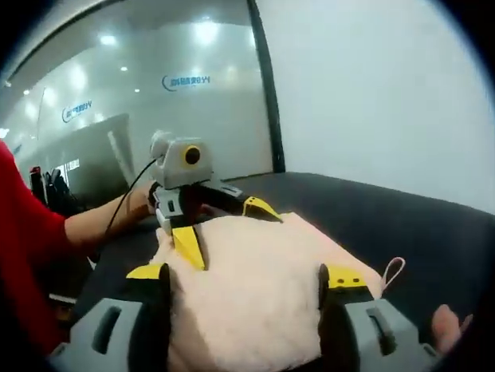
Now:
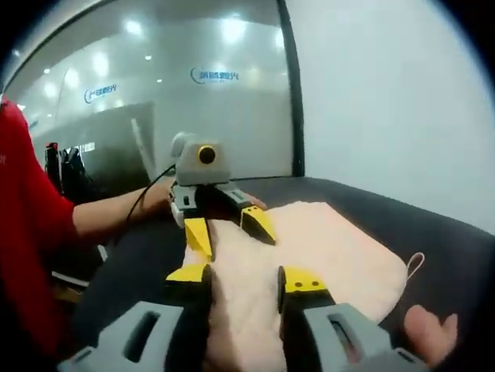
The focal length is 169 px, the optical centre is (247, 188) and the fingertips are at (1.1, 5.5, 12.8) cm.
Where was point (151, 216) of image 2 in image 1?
[131, 225]
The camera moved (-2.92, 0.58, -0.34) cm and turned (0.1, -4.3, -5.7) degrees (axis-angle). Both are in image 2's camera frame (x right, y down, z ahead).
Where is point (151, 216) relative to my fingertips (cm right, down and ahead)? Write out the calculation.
Same point in image 1: (131, 225)
Lens distortion: too large to triangulate
Estimated depth: about 28.8 cm
Right of the camera: about -18.8 cm
Down from the camera: about 5.4 cm
Offset = (right, down, depth) - fingertips = (-18.8, 5.4, 28.8) - (1.1, 5.5, 12.8) = (-19.9, -0.1, 16.0) cm
Between the fingers? no
